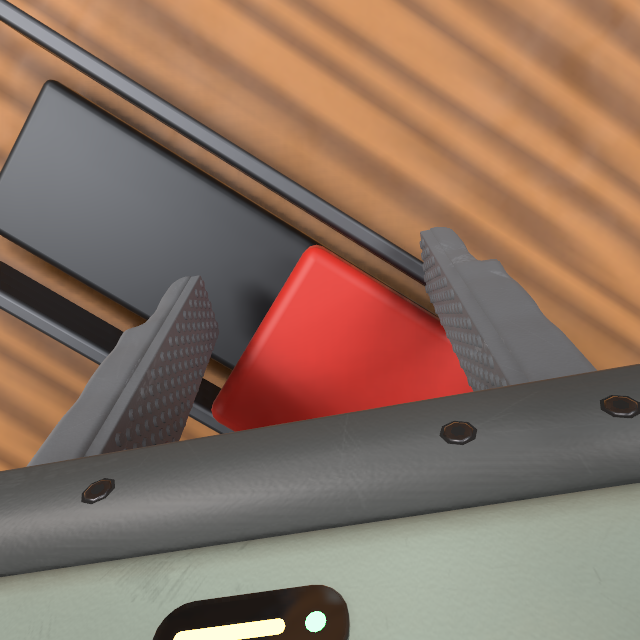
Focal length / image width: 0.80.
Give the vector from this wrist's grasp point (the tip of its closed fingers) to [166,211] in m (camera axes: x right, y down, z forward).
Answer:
(-0.064, -0.033, 0.035)

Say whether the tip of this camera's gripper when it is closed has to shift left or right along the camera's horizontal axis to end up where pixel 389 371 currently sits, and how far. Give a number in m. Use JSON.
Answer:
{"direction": "right", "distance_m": 0.025}

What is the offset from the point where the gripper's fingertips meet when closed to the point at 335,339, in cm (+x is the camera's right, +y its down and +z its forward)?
(0.7, 1.9, -1.5)

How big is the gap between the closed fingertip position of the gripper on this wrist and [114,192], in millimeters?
100

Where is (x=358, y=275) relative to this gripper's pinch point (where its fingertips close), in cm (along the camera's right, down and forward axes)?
(1.4, -0.1, -1.7)

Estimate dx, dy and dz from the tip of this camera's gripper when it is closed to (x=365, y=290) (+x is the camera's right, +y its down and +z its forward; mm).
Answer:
(17, 3, -18)

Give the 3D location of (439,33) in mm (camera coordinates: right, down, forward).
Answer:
(54, -129, 231)

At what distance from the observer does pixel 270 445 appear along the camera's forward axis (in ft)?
0.241

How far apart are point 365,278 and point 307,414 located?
1.96 inches

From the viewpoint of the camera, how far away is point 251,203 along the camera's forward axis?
0.221 metres

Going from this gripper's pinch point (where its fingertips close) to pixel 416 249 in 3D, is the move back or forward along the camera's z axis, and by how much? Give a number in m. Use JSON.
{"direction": "forward", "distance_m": 0.062}

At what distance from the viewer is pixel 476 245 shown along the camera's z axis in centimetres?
24.7

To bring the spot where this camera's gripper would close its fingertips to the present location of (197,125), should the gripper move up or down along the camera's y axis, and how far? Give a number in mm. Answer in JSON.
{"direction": "up", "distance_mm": 57}

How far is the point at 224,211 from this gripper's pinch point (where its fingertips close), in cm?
6.2

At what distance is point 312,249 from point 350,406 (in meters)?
0.054

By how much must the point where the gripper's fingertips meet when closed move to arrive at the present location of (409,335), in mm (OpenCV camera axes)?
(31, 18, -16)

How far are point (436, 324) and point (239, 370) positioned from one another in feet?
0.221

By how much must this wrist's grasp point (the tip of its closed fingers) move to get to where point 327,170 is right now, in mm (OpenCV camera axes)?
(5, -57, 56)

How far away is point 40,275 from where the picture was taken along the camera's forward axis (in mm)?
249

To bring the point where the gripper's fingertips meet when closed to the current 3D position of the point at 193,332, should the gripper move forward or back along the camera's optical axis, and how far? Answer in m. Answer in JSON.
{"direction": "back", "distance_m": 0.020}
